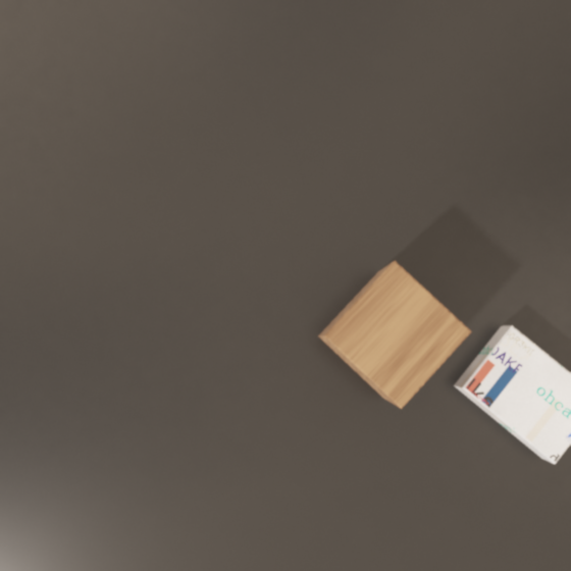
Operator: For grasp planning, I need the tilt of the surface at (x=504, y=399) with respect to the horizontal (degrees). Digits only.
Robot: 0
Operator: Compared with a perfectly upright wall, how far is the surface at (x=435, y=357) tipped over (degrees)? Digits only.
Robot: 90
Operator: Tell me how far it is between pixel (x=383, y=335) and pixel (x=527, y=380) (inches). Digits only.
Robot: 3.1
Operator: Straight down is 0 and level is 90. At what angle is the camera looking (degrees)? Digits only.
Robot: 5
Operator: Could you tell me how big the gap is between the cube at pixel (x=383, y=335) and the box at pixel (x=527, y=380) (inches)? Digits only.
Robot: 0.8
